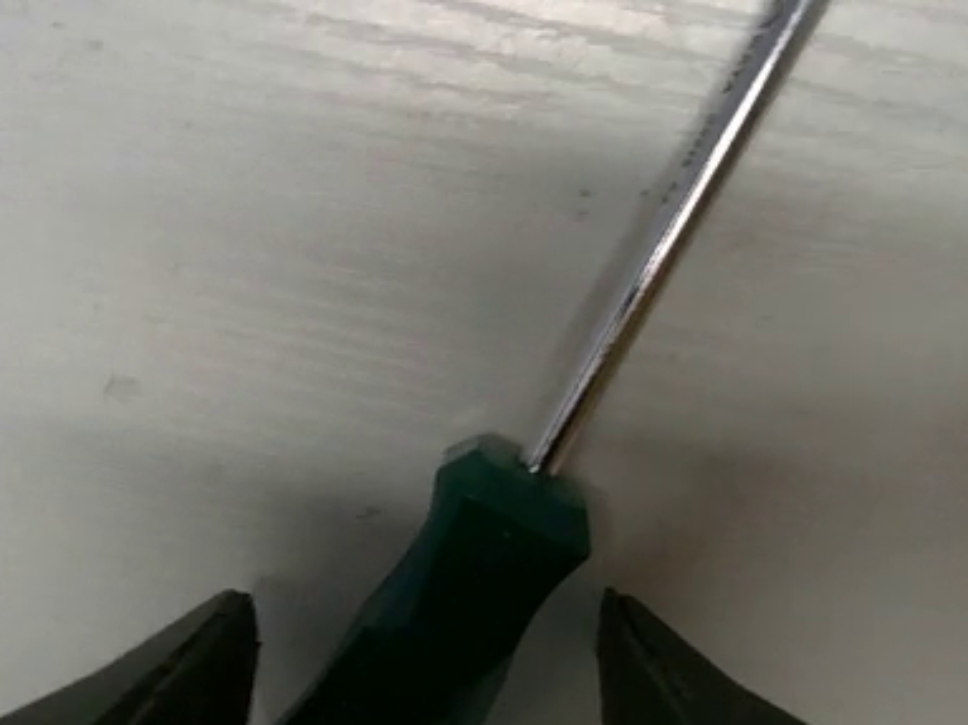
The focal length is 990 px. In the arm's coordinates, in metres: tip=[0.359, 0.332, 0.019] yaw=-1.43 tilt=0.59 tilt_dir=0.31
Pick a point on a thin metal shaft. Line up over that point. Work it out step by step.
Thin metal shaft: pixel (633, 281)
Spot straight below the gripper: (426, 620)
Gap right in the image ≈ 0.027 m
Gap up in the image ≈ 0.051 m
Image right, in the arm's axes = (cos(yaw), sin(yaw)) = (cos(-1.43), sin(-1.43)) = (0.140, -0.990)
Image up, in the arm's axes = (-sin(yaw), cos(yaw)) = (0.990, 0.140)
Move = gap right × image right + gap up × image up = 0.027 × (0.140, -0.990) + 0.051 × (0.990, 0.140) = (0.054, -0.020) m
Target = tip + move = (0.359, 0.332) + (0.054, -0.020) = (0.413, 0.312) m
Length of the move = √(0.054² + (-0.020)²) = 0.058 m
Lined up before the move (within 0.02 m)? 0.058 ≥ 0.02, so no
